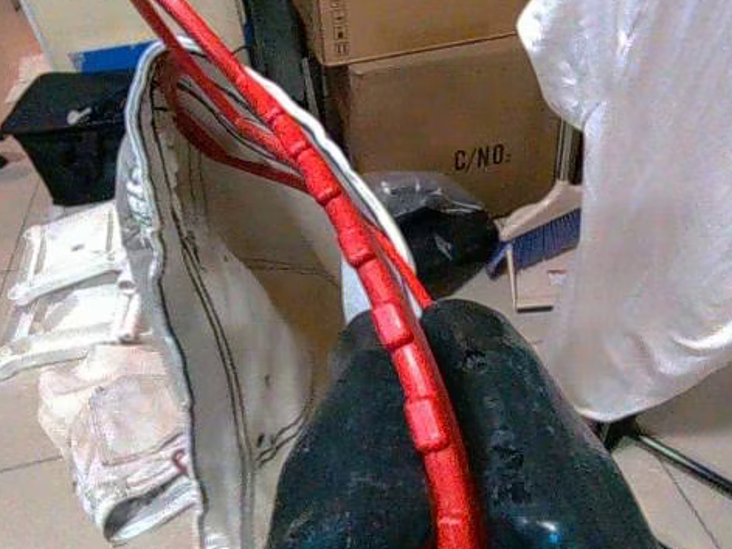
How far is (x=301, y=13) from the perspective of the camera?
3.584 ft

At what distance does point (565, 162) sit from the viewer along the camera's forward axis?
3.477 ft

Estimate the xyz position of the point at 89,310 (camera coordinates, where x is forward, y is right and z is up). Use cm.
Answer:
(125.2, -55.5, -7.3)

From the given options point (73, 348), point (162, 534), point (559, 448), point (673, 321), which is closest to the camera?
point (559, 448)

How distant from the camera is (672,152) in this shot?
0.523 meters

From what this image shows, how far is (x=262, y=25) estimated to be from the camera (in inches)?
43.45

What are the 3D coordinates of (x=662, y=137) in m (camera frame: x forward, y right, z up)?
(0.515, 0.247, 0.114)

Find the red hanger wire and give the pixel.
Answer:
[416, 399]

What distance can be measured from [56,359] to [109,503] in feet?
1.302

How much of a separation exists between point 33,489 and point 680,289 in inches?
37.60

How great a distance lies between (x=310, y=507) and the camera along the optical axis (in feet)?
0.192

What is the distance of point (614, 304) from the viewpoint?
631 millimetres

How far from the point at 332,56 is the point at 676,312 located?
675mm

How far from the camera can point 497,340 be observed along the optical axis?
76mm

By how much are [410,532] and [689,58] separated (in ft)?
1.714

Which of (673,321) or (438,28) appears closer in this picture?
(673,321)

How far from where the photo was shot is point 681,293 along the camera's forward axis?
2.015 ft
